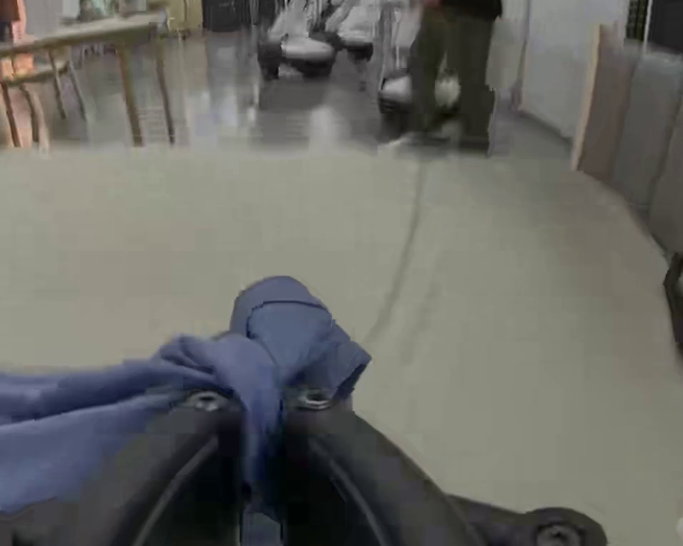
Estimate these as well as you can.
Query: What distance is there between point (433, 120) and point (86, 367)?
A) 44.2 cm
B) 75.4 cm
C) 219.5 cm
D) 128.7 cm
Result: C
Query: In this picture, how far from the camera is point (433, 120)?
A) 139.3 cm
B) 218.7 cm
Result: B
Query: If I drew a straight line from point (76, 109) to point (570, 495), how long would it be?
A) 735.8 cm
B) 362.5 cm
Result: B
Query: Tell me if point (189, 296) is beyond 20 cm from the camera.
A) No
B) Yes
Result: B
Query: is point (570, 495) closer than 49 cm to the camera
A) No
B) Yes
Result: B
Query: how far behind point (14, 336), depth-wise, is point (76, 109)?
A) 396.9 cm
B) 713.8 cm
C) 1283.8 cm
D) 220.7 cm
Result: D
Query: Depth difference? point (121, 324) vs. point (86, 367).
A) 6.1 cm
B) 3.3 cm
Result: A
